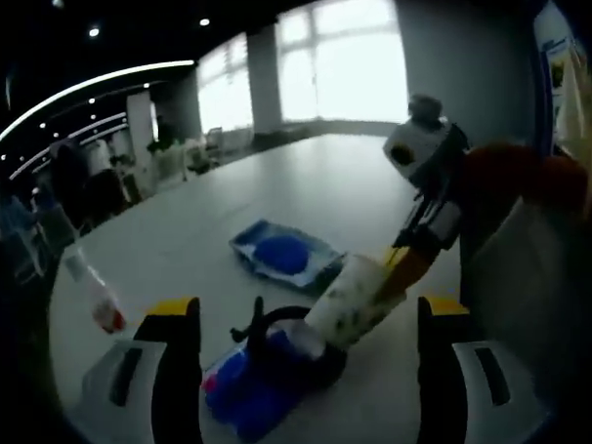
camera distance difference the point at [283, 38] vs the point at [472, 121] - 2.4 feet.
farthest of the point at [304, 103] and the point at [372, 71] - The point at [304, 103].
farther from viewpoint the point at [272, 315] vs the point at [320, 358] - The point at [272, 315].
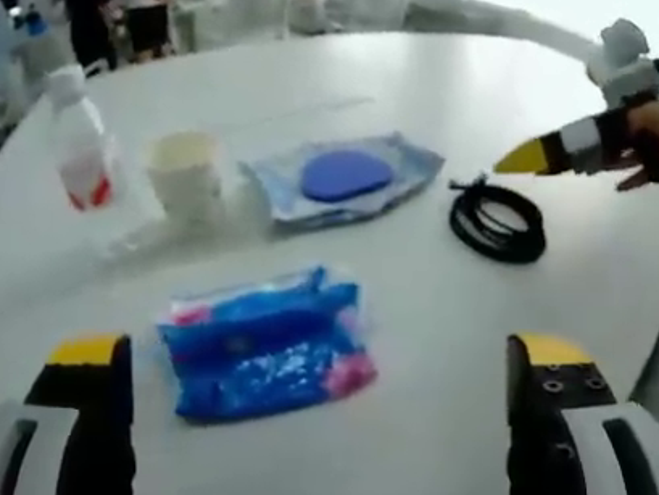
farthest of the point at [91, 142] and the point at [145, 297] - The point at [145, 297].
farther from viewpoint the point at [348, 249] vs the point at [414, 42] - The point at [414, 42].
